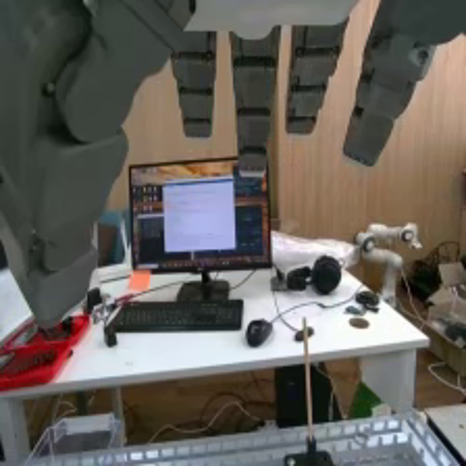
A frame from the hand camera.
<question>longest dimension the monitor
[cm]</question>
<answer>53.8</answer>
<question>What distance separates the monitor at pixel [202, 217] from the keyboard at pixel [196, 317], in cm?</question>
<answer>29.4</answer>
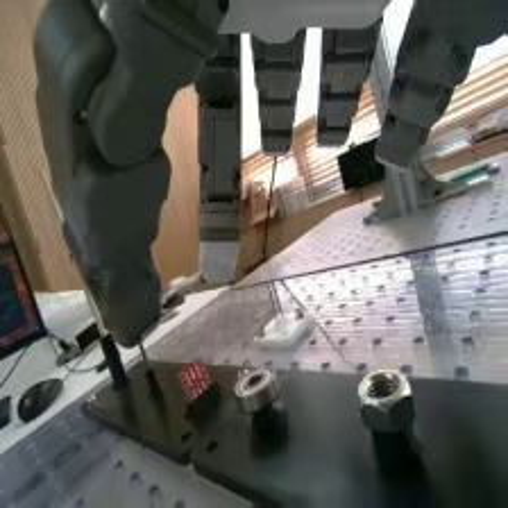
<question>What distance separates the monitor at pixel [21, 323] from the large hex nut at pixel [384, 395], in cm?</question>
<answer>97.7</answer>
